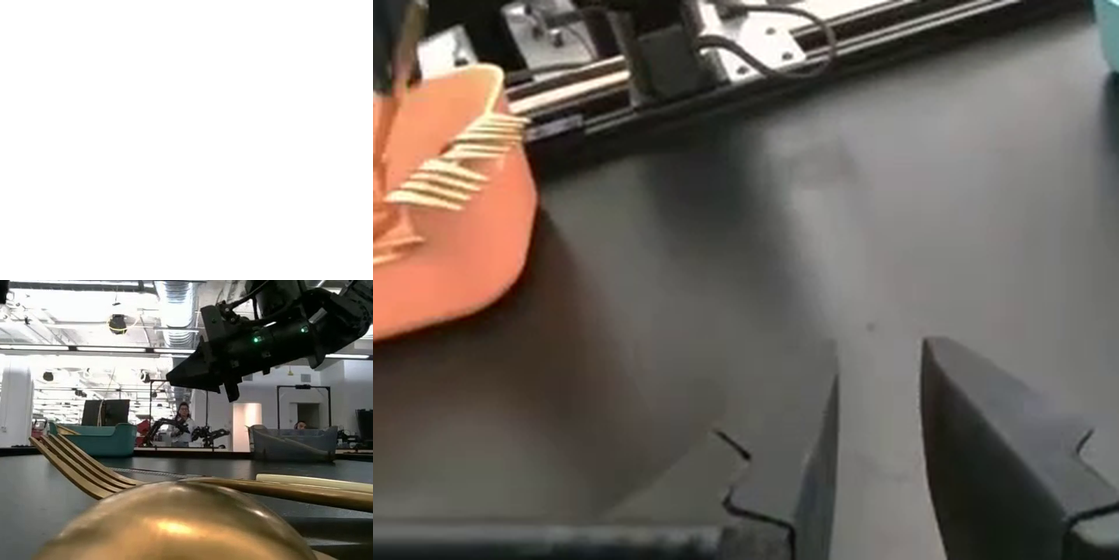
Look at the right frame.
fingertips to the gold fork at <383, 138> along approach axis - 32.4 centimeters
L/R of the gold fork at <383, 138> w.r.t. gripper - Left
